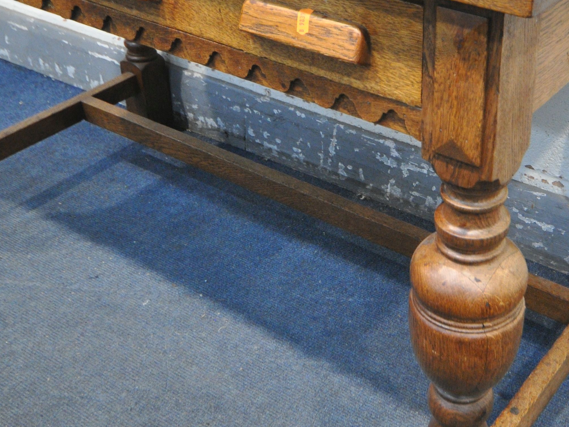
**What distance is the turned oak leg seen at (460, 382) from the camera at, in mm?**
1290 millimeters.

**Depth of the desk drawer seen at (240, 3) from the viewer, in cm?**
129.6 centimeters.

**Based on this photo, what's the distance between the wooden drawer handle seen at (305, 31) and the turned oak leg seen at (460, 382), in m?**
0.421 meters.

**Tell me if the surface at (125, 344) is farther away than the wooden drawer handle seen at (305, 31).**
Yep.

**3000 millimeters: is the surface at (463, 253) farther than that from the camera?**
Nope.

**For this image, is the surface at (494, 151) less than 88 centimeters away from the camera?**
Nope.

